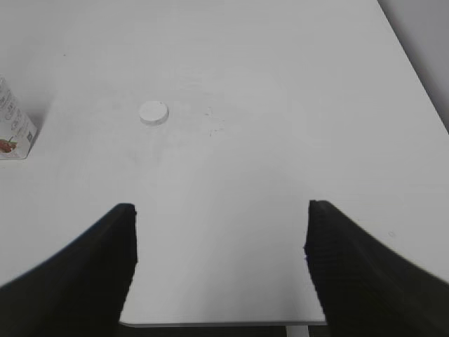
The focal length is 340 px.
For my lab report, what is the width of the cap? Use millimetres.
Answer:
41 mm
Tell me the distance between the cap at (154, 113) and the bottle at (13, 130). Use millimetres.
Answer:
168 mm
